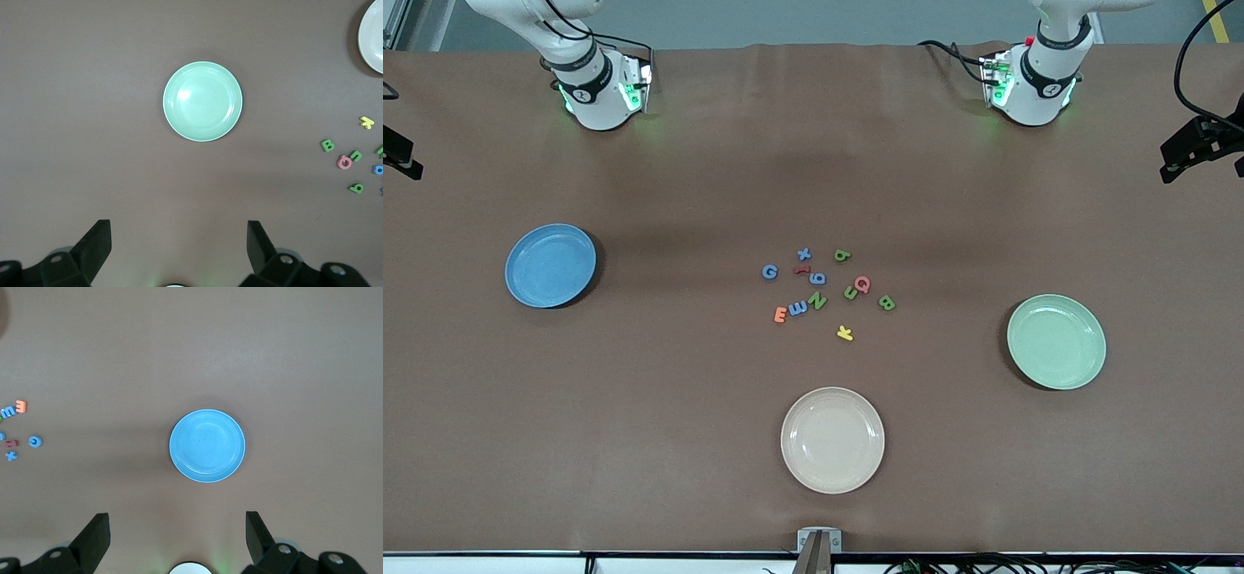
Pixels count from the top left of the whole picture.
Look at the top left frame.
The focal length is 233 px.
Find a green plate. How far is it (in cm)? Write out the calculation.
Pixel: (203, 100)
Edges: (202, 60), (202, 142)
Span in pixels = 142 − 60 = 82 px
True span ≈ 20.2 cm
Depth = focal length × true span ÷ span in pixels = 233 × 20.2 ÷ 82 = 57.4 cm
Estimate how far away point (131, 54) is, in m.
0.601
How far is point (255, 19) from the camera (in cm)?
57.4
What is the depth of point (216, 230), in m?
0.662
